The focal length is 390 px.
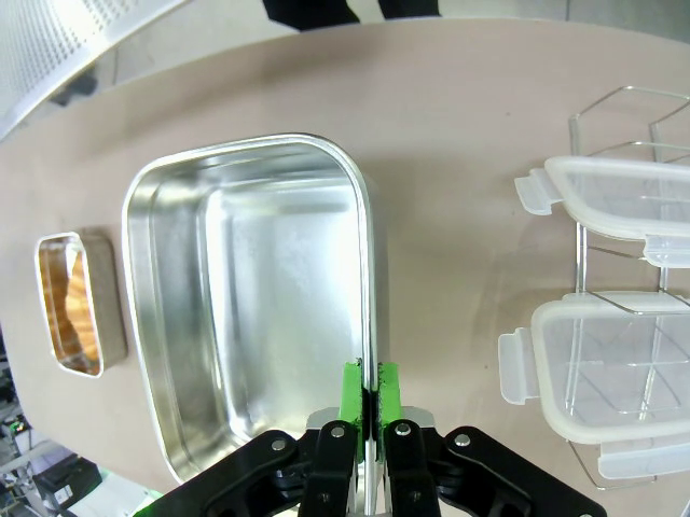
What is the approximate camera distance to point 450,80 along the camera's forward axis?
30.4cm

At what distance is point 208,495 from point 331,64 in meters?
0.351

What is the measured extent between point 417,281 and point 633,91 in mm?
269

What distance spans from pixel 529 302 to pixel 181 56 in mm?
1618

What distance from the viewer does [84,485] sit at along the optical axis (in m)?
1.545

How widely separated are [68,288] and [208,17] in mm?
1382

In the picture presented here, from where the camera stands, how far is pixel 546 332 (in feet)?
0.834

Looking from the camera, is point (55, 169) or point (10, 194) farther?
point (10, 194)

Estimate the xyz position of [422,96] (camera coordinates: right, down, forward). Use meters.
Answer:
(0.066, -0.148, 0.313)

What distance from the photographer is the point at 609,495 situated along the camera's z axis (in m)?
0.306

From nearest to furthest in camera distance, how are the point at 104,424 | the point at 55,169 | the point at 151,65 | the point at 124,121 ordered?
1. the point at 124,121
2. the point at 55,169
3. the point at 104,424
4. the point at 151,65

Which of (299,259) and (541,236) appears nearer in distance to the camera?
(299,259)

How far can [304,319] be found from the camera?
203 millimetres

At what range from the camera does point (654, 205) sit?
0.170 meters

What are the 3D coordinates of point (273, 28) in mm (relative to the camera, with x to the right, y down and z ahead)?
(-264, -876, 1237)

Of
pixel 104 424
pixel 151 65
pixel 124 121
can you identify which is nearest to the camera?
pixel 124 121

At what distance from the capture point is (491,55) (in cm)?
29.0

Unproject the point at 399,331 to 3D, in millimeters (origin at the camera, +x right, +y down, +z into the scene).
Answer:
(49, 57, 348)

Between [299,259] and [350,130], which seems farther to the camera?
[350,130]

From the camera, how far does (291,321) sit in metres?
0.204

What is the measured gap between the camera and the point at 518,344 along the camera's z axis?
0.248 m

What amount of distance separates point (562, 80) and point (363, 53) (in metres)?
0.179

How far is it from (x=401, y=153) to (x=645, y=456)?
29.1 cm
